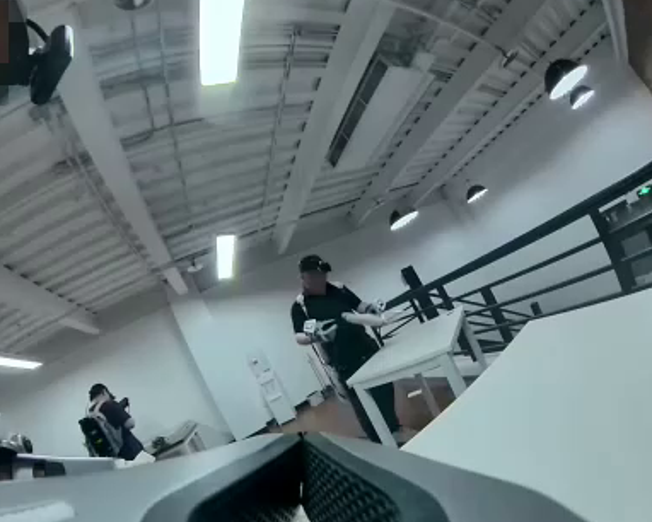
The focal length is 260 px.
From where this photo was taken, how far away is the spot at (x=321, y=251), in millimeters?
4587 millimeters
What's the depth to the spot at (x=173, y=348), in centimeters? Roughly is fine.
339 centimeters
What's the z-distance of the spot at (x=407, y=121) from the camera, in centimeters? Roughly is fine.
319 centimeters
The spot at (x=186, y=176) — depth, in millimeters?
2207 millimeters
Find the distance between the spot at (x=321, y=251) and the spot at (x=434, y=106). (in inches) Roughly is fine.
109 inches
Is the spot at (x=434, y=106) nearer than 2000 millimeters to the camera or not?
No
